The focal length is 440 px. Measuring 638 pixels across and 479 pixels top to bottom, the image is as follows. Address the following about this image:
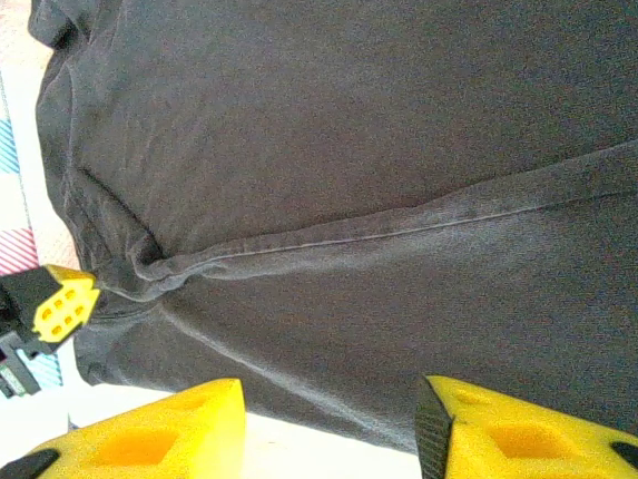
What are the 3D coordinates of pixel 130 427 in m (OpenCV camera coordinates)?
(-0.030, 0.030, 0.071)

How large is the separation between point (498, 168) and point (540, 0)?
6.0 cm

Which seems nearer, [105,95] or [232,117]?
[232,117]

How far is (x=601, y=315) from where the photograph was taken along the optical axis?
15.3cm

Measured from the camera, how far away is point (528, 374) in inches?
6.84

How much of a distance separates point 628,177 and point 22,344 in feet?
1.270

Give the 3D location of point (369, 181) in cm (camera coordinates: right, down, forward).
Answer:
(2.4, -2.9, 21.4)

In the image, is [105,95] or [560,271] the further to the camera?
[105,95]

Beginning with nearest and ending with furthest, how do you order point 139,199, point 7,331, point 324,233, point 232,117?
point 324,233, point 232,117, point 7,331, point 139,199

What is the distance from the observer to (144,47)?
343mm

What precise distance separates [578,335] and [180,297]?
0.957 feet

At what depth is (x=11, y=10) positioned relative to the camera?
0.562 meters

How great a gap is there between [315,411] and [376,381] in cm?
5.8

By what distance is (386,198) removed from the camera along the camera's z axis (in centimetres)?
20.8

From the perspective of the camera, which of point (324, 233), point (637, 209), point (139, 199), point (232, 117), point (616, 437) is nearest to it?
point (616, 437)

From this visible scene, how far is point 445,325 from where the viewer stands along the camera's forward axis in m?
0.196

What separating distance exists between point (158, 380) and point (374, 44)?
0.360 m

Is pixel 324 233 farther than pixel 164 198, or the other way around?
pixel 164 198

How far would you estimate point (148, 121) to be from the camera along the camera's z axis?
355 mm

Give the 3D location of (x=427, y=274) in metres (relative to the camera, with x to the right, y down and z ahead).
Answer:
(0.049, 0.016, 0.199)

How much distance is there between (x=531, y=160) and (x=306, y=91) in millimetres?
122

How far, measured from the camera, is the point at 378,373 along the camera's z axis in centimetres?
22.8

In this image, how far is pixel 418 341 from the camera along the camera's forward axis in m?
0.208
